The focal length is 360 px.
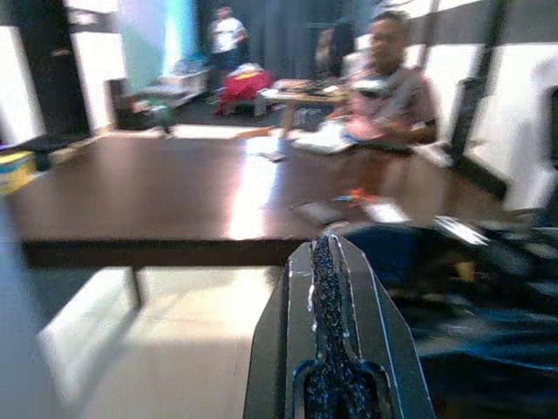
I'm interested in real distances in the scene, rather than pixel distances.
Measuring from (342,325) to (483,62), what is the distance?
141.8 cm

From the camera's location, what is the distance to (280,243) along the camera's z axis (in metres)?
0.549

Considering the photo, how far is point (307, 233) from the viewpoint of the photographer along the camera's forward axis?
0.567 m

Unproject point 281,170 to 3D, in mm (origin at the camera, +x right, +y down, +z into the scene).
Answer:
(-1, -87, 858)

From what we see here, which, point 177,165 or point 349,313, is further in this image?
point 177,165

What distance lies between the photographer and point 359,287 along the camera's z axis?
8.1 centimetres

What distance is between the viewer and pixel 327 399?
62 millimetres

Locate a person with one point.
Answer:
(397, 87)

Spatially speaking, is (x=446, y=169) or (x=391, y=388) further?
(x=446, y=169)

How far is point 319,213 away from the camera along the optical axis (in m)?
0.645

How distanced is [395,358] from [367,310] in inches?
0.44

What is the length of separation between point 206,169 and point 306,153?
0.943 feet

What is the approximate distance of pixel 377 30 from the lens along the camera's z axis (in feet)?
4.056

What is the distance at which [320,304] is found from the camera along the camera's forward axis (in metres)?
0.077

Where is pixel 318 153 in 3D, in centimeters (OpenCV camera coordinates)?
(10.2, -14.8, 98.4)

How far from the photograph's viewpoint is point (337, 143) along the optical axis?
98.7 cm

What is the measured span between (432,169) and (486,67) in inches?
23.19
